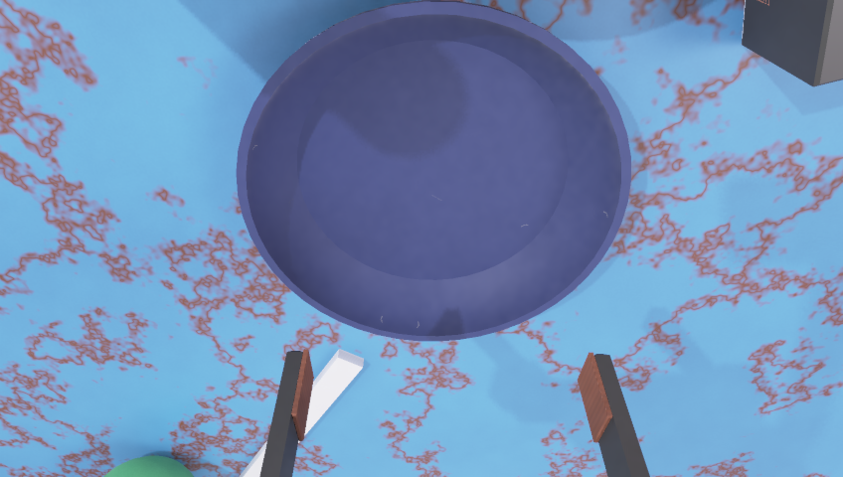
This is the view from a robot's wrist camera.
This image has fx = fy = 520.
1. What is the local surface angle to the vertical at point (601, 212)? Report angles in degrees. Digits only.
21
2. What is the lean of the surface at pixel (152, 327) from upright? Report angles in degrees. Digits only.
90
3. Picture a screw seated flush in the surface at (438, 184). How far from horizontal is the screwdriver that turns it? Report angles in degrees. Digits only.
90
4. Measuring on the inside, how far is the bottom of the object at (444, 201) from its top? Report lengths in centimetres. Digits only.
1.8
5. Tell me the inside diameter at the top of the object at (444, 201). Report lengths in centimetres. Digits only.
10.9
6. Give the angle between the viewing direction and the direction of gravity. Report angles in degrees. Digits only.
36
